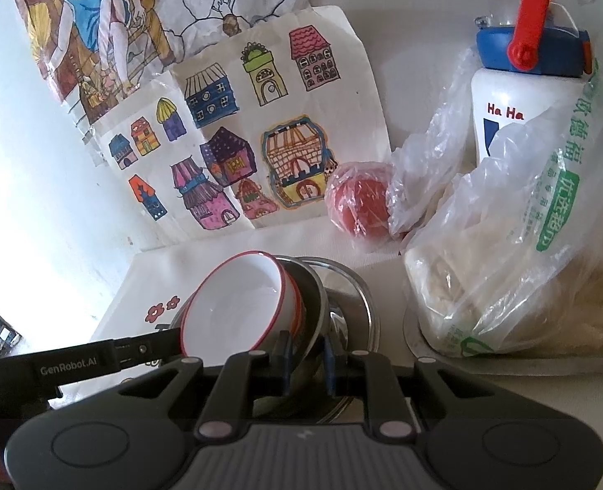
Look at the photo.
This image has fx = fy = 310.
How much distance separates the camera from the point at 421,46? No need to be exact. Looking through the camera, the point at 421,46 is about 0.22 metres away.
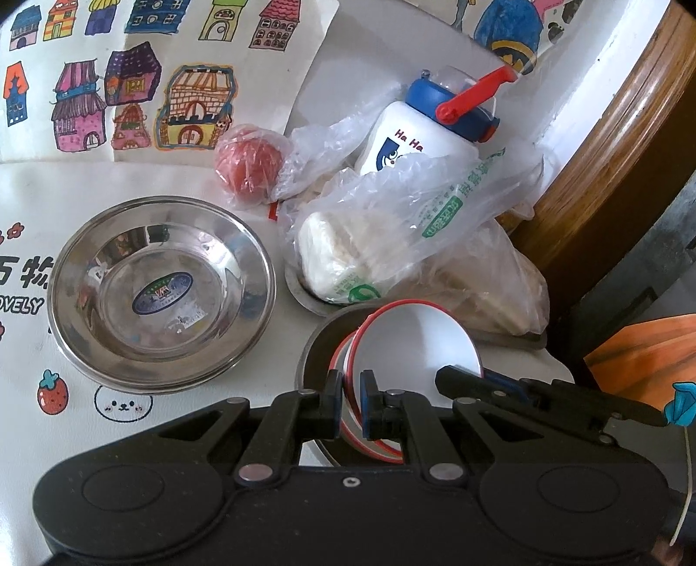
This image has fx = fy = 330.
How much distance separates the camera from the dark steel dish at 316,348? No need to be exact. Looking through the camera, the dark steel dish at 316,348 is about 0.18 metres away.
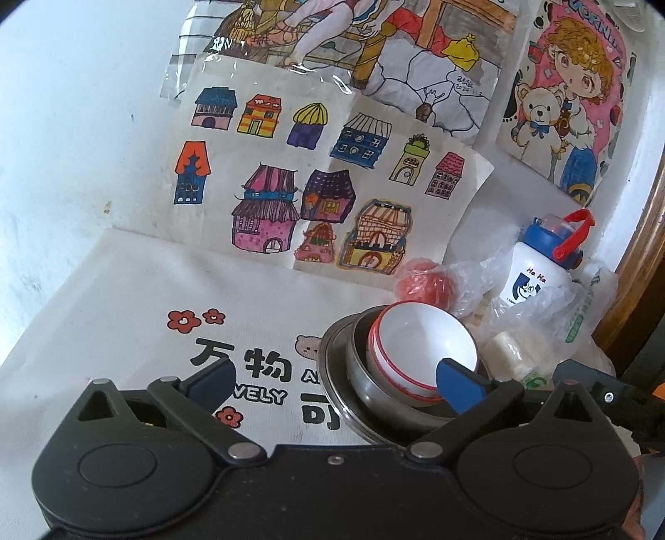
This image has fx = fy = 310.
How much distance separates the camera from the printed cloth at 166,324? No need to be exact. Looking through the camera, the printed cloth at 166,324 is about 0.25 metres away.
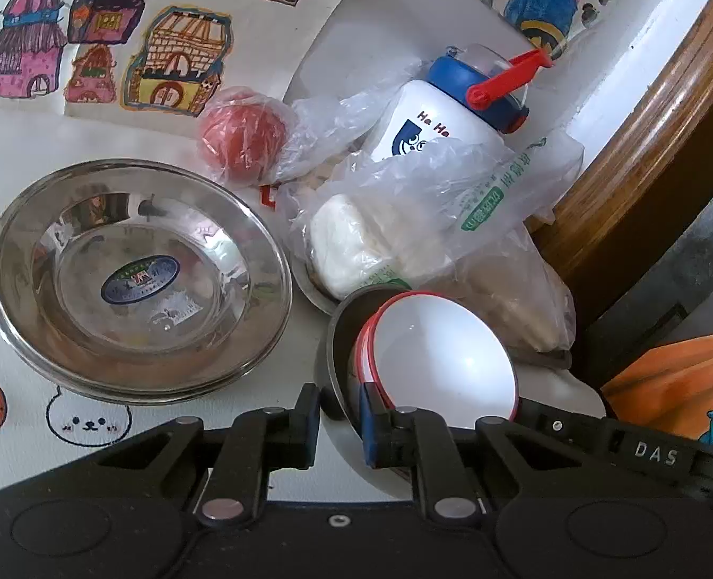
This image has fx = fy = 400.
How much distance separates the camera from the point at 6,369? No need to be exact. Looking through the camera, the point at 6,369 is about 0.13 metres away.
